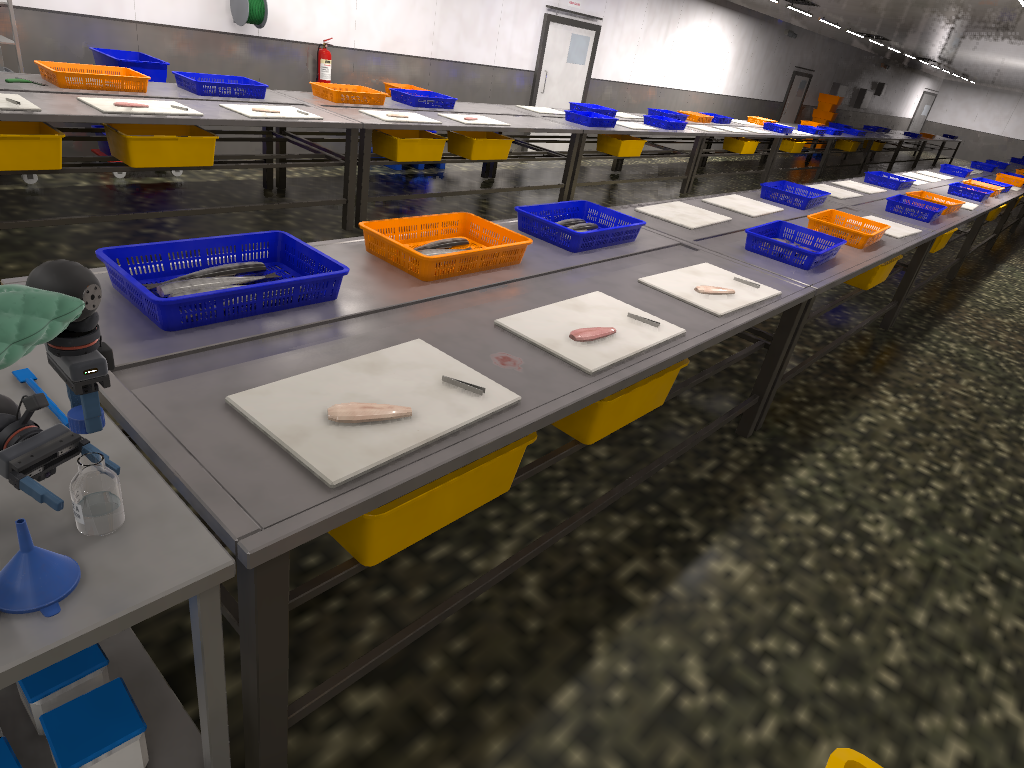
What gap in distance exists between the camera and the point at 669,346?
2.23 m

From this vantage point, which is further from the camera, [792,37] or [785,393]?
[792,37]

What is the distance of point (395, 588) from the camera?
2.20 m

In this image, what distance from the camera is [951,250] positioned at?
9.24m

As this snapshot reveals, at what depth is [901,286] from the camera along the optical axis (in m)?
5.40

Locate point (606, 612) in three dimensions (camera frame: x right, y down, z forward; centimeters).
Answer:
(32.8, 79.3, 226.6)

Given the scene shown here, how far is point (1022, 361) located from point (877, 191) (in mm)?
2217

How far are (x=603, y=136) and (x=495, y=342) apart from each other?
677.5 centimetres

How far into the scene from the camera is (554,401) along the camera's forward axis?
1750 mm

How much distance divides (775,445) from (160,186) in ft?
17.38

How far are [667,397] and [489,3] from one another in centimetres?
771.8

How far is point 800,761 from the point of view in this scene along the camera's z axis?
1896 millimetres

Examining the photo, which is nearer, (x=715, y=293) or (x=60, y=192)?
(x=715, y=293)

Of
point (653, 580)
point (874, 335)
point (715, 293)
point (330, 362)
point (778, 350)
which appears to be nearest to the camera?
point (330, 362)

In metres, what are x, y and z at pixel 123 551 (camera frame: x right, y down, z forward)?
(-0.638, 0.275, 1.073)

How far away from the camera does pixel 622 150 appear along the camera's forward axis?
7981mm

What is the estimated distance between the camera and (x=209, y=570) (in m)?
1.07

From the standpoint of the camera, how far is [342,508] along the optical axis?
1248 mm

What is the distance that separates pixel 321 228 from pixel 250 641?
4571mm

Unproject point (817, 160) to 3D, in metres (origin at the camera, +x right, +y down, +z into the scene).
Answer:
(7.964, -5.826, 17.024)

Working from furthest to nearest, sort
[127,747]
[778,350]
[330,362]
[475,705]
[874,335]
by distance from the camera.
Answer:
[874,335], [778,350], [475,705], [330,362], [127,747]

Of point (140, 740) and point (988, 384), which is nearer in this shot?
point (140, 740)

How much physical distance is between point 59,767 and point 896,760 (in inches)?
85.05
